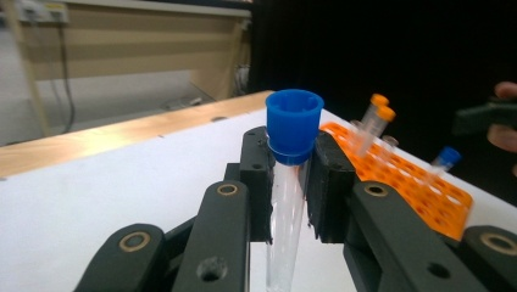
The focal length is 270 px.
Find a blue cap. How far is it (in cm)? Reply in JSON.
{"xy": [293, 125], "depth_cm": 7.9}
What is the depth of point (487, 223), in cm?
40.0
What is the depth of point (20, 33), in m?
1.119
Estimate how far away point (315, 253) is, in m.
0.305
